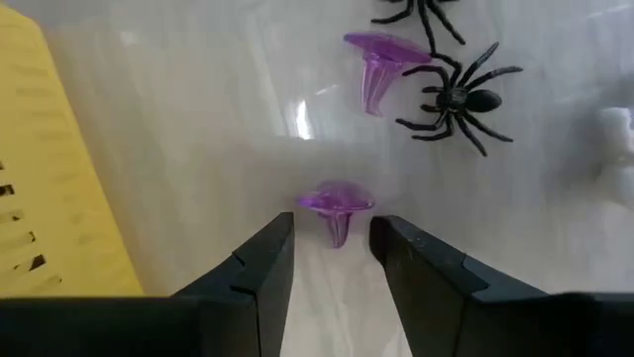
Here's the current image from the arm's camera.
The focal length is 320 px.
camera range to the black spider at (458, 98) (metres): 0.090
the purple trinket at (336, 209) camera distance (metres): 0.102
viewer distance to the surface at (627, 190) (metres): 0.084
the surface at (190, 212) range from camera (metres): 0.116
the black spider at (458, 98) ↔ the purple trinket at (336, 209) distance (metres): 0.048
